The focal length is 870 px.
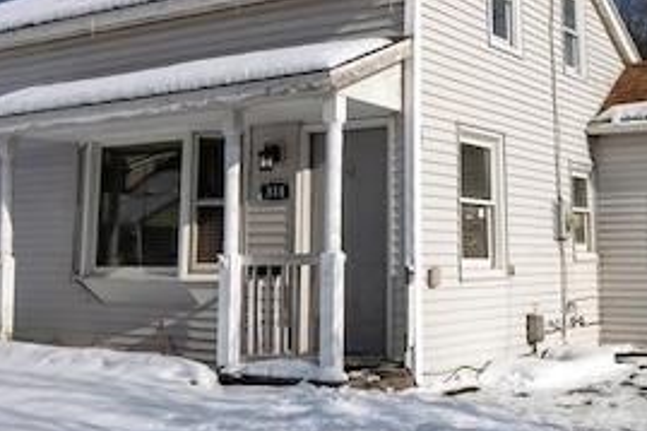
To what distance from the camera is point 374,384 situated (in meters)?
7.81

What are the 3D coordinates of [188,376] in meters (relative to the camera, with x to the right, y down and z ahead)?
(-1.17, 1.41, 7.96)

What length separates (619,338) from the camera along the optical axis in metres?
11.9

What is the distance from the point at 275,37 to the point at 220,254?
2.41 m

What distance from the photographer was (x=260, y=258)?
8.38 metres

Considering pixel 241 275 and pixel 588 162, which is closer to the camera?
pixel 241 275

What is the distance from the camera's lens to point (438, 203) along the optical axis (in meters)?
8.72

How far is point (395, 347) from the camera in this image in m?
8.41

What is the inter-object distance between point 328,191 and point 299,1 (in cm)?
260

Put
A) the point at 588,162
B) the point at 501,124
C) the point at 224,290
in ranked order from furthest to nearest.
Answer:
the point at 588,162
the point at 501,124
the point at 224,290

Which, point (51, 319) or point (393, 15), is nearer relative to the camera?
point (393, 15)

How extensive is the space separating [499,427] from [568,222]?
5737 mm

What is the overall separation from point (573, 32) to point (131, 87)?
255 inches

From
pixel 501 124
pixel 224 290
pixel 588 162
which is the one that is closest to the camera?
pixel 224 290

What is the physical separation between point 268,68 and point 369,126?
1.55 meters

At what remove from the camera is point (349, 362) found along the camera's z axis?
845cm

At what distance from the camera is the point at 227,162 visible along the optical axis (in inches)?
324

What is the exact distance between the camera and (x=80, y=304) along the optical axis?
1057cm

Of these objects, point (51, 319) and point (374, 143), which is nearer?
point (374, 143)

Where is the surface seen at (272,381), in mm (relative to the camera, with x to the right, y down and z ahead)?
(-427, 1450, 7888)

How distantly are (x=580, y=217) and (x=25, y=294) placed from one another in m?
7.28

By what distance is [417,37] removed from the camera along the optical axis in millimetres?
8488

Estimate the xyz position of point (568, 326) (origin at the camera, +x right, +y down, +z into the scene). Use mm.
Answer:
(3153, 1413, 11073)
